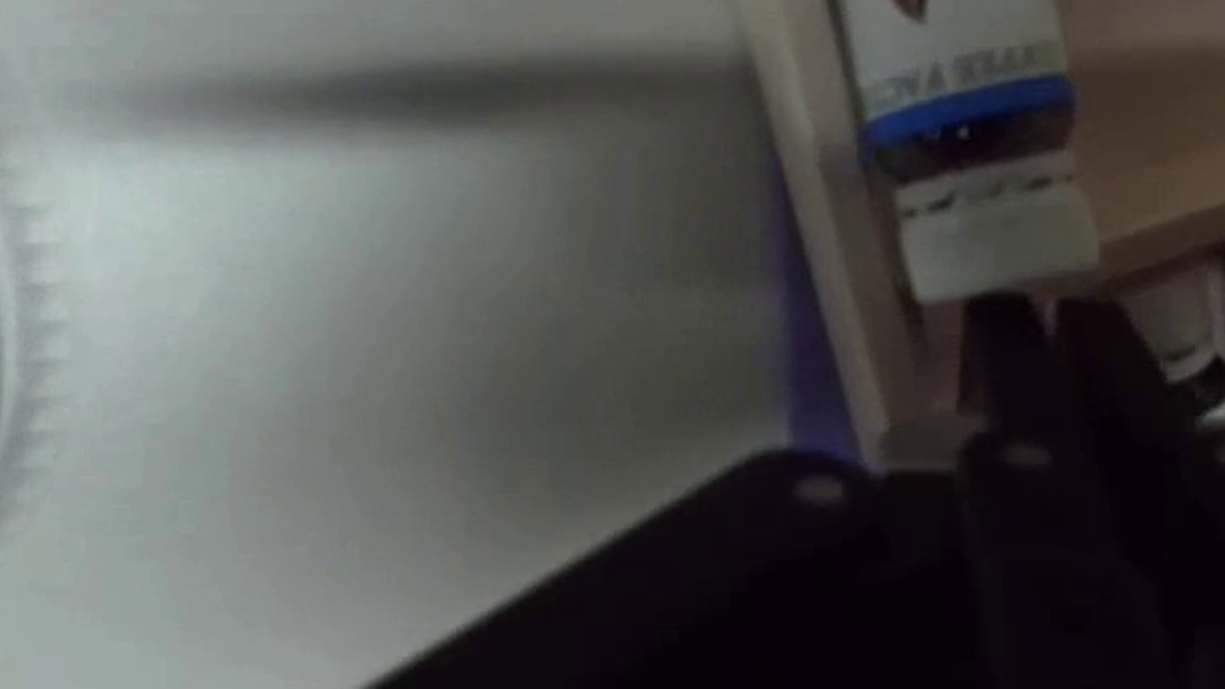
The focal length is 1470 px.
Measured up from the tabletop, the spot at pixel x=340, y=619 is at zero centimetres.
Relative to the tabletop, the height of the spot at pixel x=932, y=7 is three centimetres.
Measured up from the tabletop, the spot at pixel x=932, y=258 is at four centimetres.
